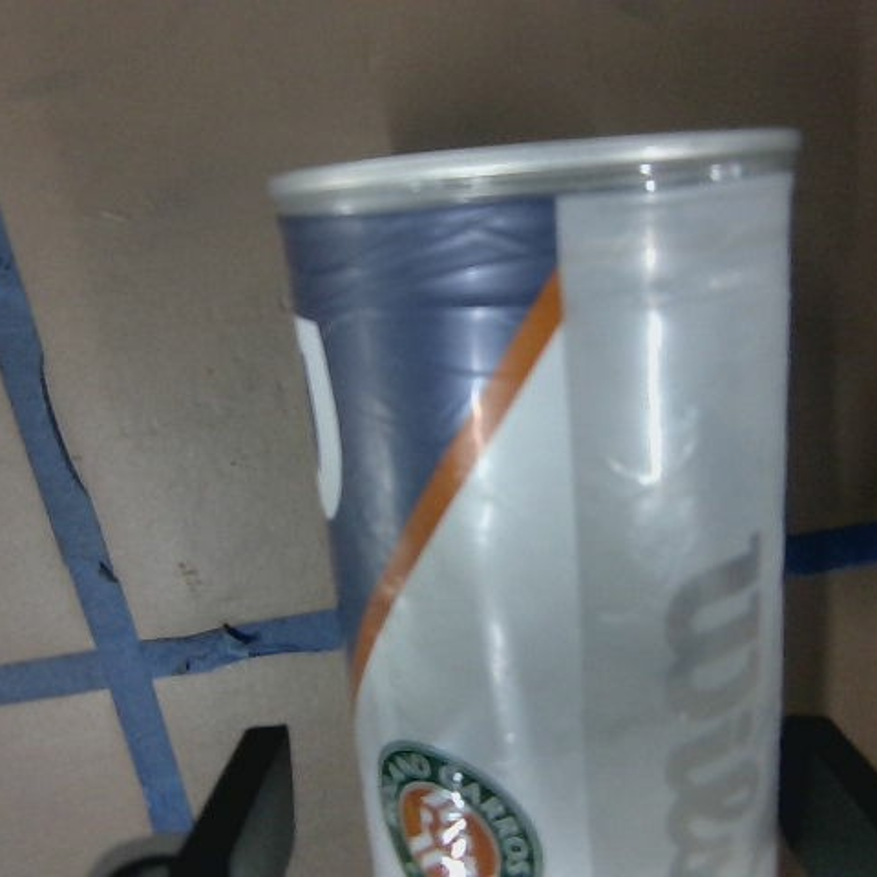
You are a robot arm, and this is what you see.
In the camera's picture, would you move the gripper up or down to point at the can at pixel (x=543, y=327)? up
